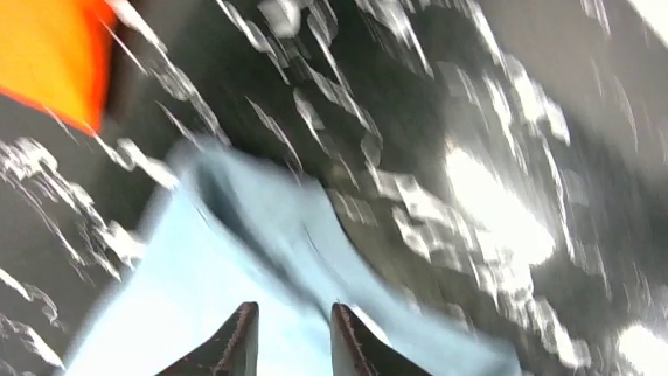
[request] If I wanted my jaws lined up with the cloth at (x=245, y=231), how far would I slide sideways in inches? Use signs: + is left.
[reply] 1.1
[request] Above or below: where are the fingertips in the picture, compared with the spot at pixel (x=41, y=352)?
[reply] Above
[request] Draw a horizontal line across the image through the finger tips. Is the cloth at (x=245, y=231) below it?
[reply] No
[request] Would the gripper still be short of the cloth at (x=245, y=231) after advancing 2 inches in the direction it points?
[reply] Yes
